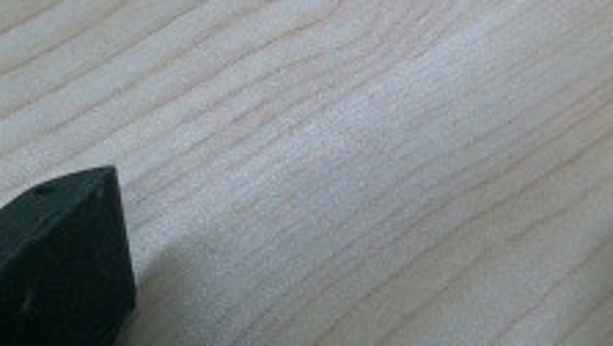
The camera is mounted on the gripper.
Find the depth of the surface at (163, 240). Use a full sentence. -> The camera sees the surface at (163, 240) at a depth of 0.105 m.
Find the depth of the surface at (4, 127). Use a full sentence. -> The camera sees the surface at (4, 127) at a depth of 0.118 m.
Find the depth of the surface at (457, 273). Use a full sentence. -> The camera sees the surface at (457, 273) at a depth of 0.098 m.
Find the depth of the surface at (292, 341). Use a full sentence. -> The camera sees the surface at (292, 341) at a depth of 0.096 m.
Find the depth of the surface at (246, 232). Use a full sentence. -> The camera sees the surface at (246, 232) at a depth of 0.105 m.
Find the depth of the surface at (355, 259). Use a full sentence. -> The camera sees the surface at (355, 259) at a depth of 0.101 m.
